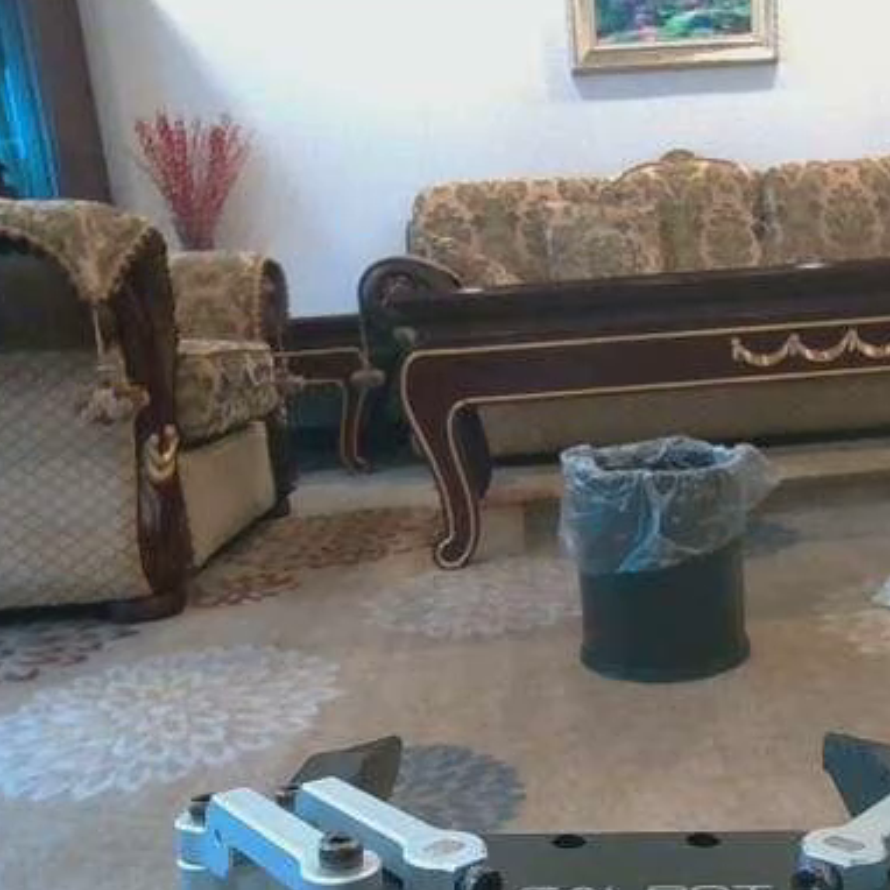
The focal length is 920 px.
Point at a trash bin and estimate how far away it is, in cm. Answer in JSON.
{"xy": [653, 513], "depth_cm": 108.6}
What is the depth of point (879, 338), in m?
1.716
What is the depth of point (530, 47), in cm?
348.0
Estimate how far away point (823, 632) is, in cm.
127.8
